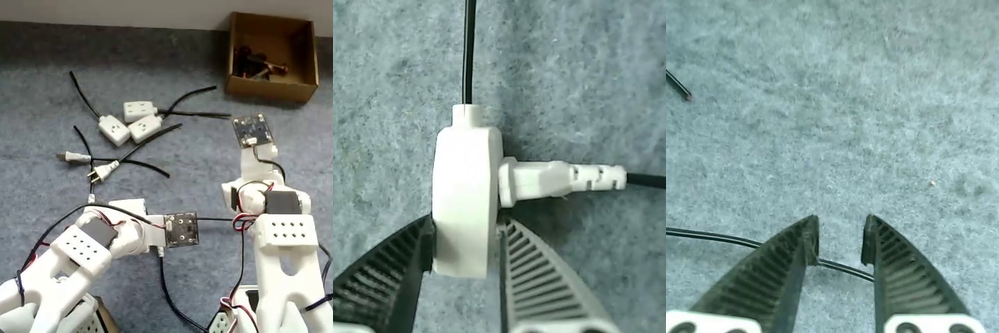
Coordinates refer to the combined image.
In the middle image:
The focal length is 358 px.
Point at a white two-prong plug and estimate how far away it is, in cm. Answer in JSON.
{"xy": [549, 180], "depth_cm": 10.9}
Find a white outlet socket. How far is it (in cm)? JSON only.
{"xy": [467, 192], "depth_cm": 11.3}
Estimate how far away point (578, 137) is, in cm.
12.0
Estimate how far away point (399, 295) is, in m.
0.091
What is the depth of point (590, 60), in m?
0.115
